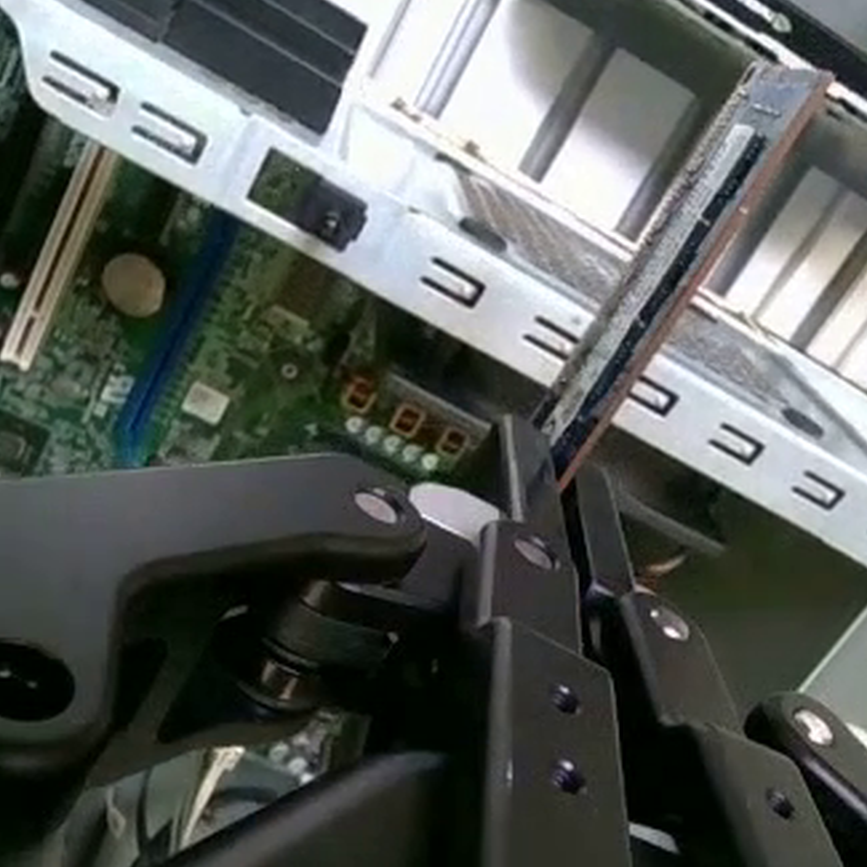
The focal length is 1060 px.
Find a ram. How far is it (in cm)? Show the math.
Pixel: (665, 265)
Endpoints: (547, 440), (797, 68)
Apparent span = √((797 − 547)² + (440 − 68)²) = 448 px
Real span ≈ 5.8 cm
Depth = focal length × real span / apparent span = 1060 × 5.8 / 448 = 13.7 cm
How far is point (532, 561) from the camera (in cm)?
11.8
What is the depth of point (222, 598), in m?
0.092
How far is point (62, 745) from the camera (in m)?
0.065
